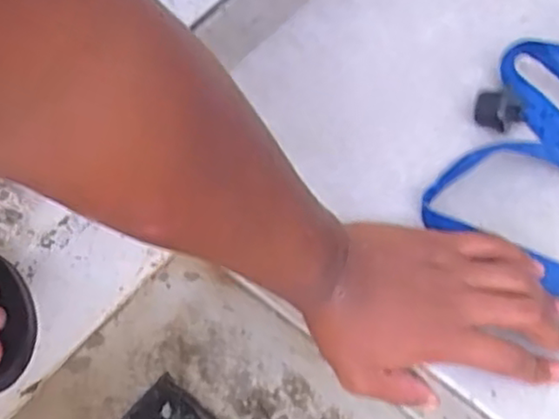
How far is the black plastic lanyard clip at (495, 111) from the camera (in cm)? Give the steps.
Opposite edges: (473, 111), (521, 111)
True span ≈ 3.3 cm
Span in the image = 521 − 473 = 48 px
Focal length ≈ 690 px
Depth = focal length × true span / span in the image = 690 × 3.3 / 48 = 47.4 cm
